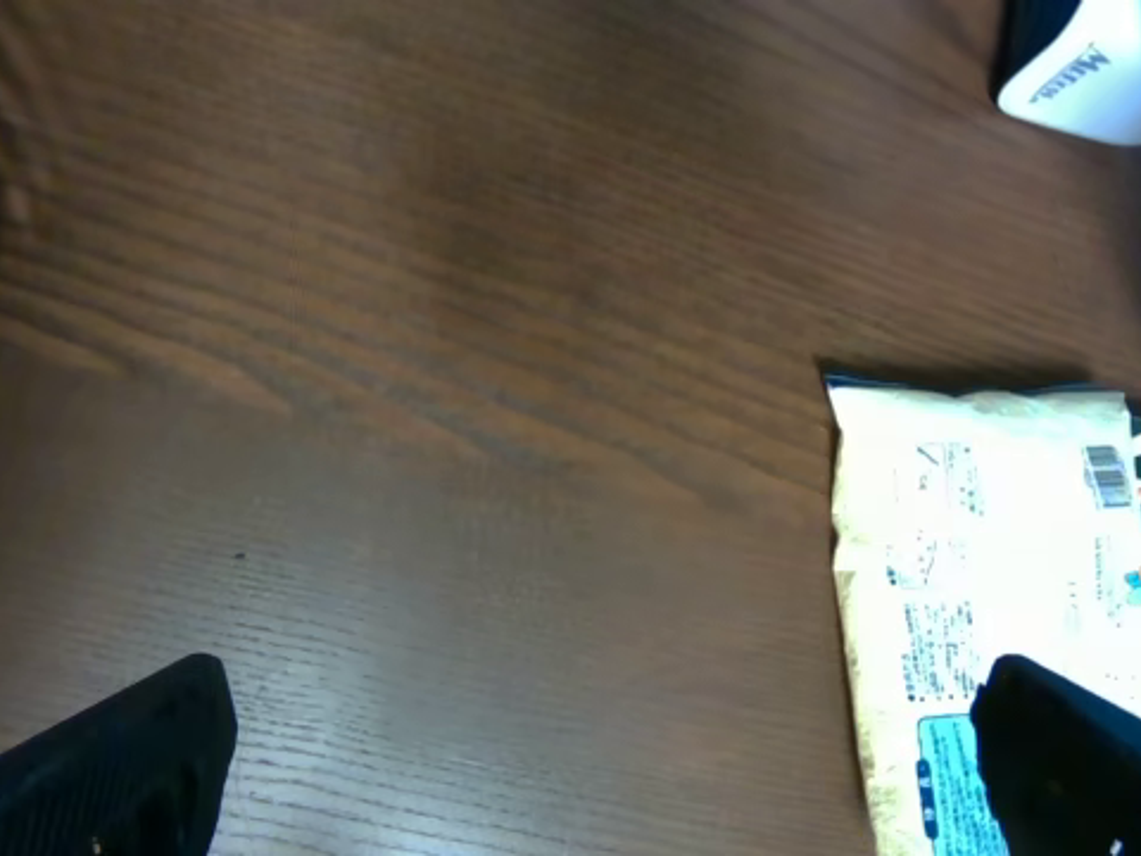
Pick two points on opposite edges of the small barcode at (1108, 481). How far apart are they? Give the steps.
True span ≈ 2.4 cm
Opposite edges: (1099, 447), (1116, 506)
Apparent span = sqrt((1116 - 1099)^2 + (506 - 447)^2) = 61 px
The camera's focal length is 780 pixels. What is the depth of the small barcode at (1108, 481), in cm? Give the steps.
Depth = focal length * true span / apparent span = 780 * 2.4 / 61 = 30.7 cm
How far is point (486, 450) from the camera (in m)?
0.297
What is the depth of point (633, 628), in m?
0.308
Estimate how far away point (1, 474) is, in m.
0.264
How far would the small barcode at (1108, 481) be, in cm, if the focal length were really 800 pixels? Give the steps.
Depth = focal length * true span / apparent span = 800 * 2.4 / 61 = 31.5 cm
